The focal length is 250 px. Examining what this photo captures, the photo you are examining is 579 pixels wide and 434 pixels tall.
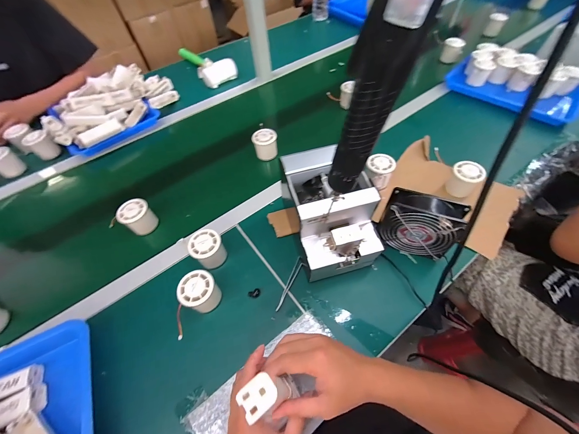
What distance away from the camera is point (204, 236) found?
455 millimetres

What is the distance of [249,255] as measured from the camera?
490mm

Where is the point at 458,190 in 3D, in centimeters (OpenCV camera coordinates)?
(37.2, -5.8, 54.5)

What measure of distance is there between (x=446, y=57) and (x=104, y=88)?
1.114 metres

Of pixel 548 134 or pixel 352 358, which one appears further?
pixel 548 134

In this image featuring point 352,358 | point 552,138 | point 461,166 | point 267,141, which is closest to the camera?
point 352,358

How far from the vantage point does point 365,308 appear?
0.420 meters

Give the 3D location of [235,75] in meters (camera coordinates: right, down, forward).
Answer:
(-0.190, -0.503, 0.875)

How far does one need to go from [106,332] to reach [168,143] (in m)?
0.615

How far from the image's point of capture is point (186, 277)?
0.411m

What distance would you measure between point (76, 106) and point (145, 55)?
1768 mm

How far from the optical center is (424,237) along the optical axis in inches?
16.56

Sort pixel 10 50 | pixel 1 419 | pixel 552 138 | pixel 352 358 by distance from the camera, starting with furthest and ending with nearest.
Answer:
pixel 10 50 → pixel 552 138 → pixel 1 419 → pixel 352 358

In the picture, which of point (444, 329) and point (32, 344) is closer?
point (32, 344)

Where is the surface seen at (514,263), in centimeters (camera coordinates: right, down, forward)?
(55.8, 11.5, 61.3)

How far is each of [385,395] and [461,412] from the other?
0.097m

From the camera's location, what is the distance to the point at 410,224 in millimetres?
412

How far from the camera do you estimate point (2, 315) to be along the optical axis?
17.59 inches

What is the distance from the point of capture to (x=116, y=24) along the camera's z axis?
179.9 centimetres

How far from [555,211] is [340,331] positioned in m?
0.710

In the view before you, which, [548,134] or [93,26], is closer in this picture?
[548,134]

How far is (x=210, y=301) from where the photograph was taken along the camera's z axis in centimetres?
44.1

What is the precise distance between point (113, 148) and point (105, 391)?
638 mm
